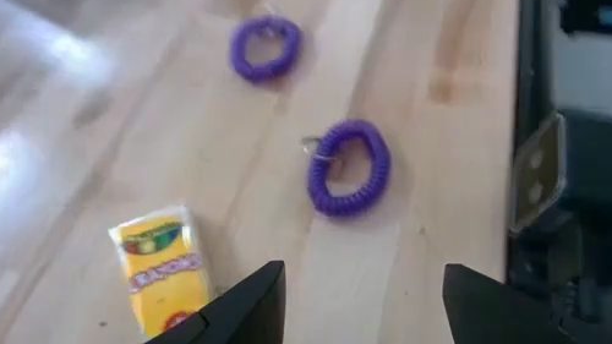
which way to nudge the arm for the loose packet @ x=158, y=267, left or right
Left
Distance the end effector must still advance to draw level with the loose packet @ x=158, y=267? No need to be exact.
0.06 meters
